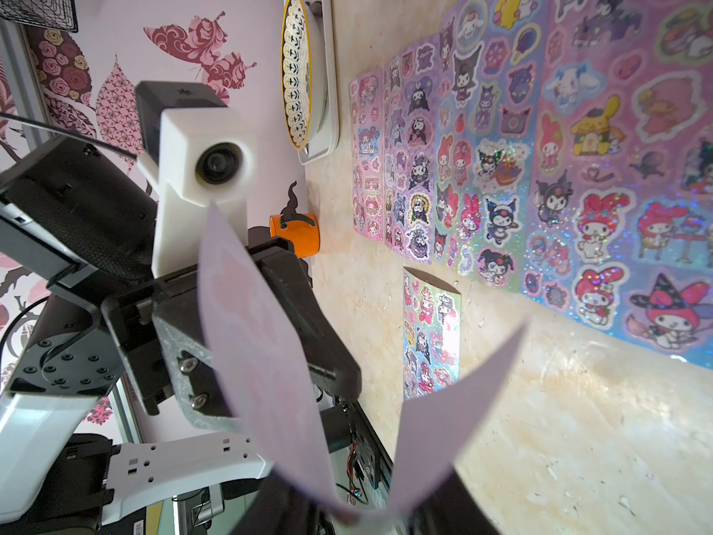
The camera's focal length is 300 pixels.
What is the distance between the camera and the spot at pixel (102, 500)? [inches] Round it.
Close to 13 inches.

Range to the spot at pixel (617, 253)? [inches] Round it.
Roughly 5 inches.

So how far away from us is the spot at pixel (120, 275) in this picture? [inches] Round it.
Roughly 8 inches.

What is the depth value of the spot at pixel (95, 498)? [inches] Round it.
I'd say 13 inches.

Estimate the distance from the camera to the spot at pixel (563, 67). [inches] Round it.
It's roughly 6 inches from the lens.

Which one is farther, camera-wise: the spot at pixel (630, 112) or the spot at pixel (380, 65)?
The spot at pixel (380, 65) is the farther one.

how far apart the spot at pixel (95, 498) and the spot at pixel (630, 112)
[inches] Round it.
Around 21 inches.

